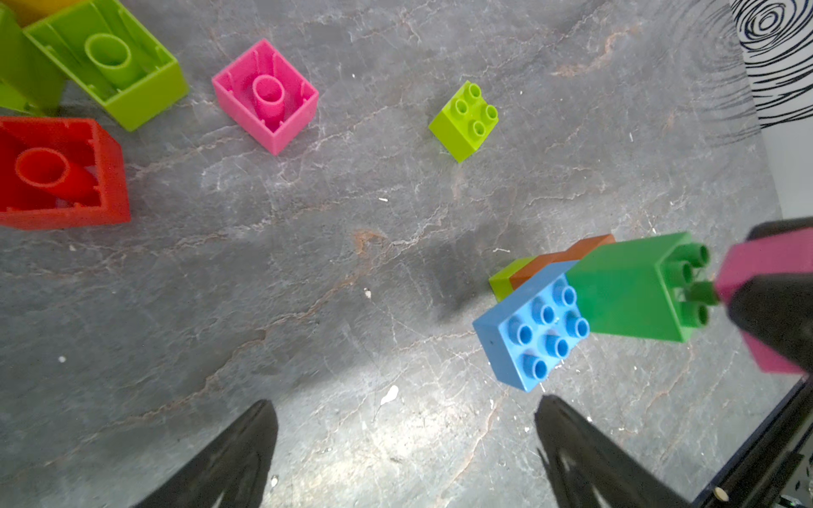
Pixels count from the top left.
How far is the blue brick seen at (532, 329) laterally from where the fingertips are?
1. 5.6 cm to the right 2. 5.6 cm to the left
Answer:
1. 5.6 cm to the right
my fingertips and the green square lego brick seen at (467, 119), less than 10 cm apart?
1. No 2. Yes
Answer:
1. No
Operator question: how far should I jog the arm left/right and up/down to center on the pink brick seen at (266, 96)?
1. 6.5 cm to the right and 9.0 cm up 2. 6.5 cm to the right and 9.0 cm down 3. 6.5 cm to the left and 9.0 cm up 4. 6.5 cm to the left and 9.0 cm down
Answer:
3. 6.5 cm to the left and 9.0 cm up
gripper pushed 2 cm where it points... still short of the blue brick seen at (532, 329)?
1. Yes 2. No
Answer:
1. Yes
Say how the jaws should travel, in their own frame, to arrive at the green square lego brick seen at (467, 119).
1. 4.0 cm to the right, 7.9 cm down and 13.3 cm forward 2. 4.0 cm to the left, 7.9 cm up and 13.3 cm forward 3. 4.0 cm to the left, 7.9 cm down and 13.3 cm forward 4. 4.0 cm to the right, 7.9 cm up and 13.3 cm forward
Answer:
4. 4.0 cm to the right, 7.9 cm up and 13.3 cm forward
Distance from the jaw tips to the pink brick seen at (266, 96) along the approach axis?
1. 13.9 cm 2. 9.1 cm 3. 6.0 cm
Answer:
2. 9.1 cm
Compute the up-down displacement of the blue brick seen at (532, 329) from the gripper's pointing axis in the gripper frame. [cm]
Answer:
0.5 cm up
